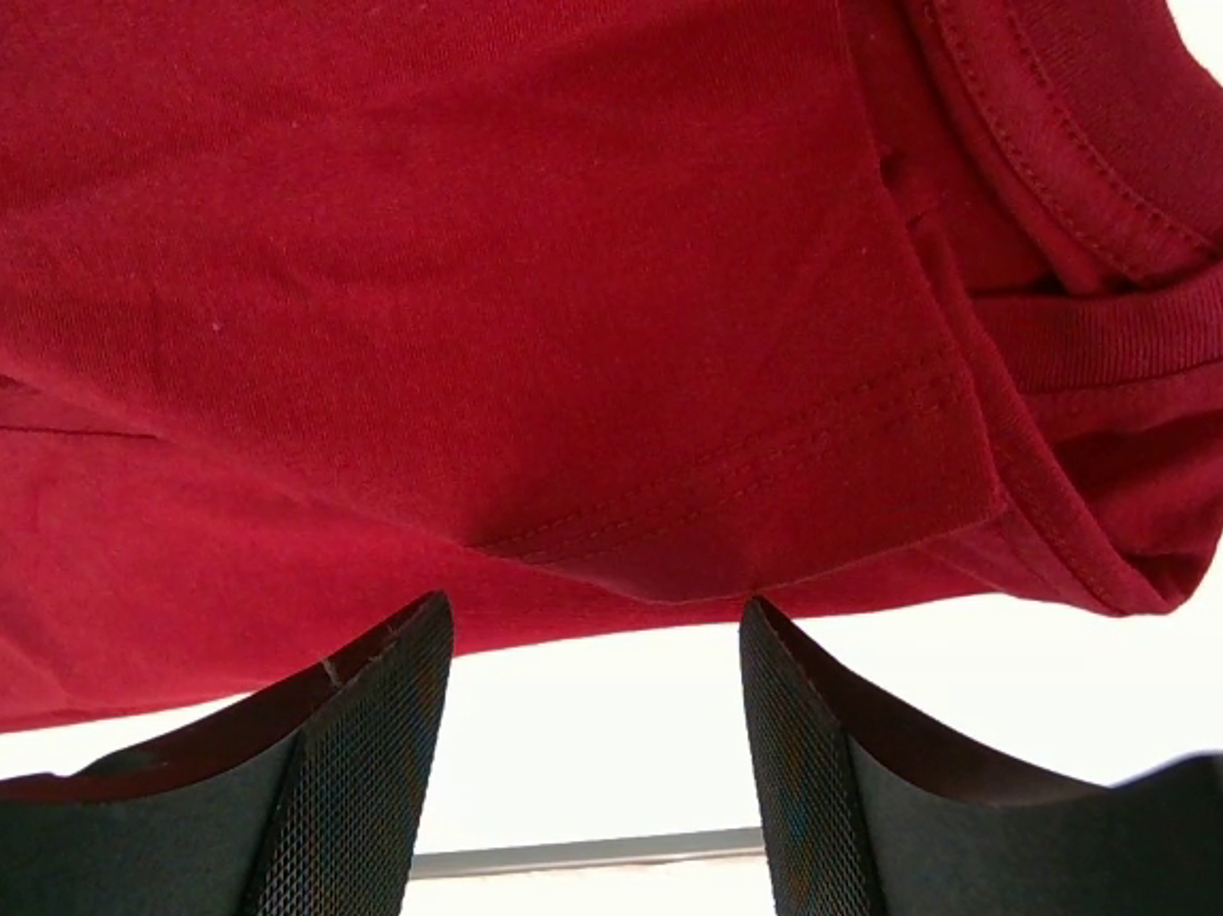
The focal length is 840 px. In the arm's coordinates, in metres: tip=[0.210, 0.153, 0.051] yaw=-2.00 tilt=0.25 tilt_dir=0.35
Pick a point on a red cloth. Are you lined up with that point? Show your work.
Red cloth: at (586, 318)
Spot straight below the gripper: (601, 585)
Offset right in the image ~ -0.006 m
Offset up in the image ~ 0.042 m
Image right, in the arm's axes = (cos(yaw), sin(yaw)) = (cos(-2.00), sin(-2.00)) = (-0.416, -0.909)
Image up, in the arm's axes = (-sin(yaw), cos(yaw)) = (0.909, -0.416)
Move = offset right * image right + offset up * image up = -0.006 * (-0.416, -0.909) + 0.042 * (0.909, -0.416) = (0.041, -0.012) m
Goal = tip + move = (0.210, 0.153) + (0.041, -0.012) = (0.251, 0.141) m
Length of the move = sqrt(0.041**2 + (-0.012)**2) = 0.043 m
Lined up (within 0.02 m)? 0.043 >= 0.02, so no
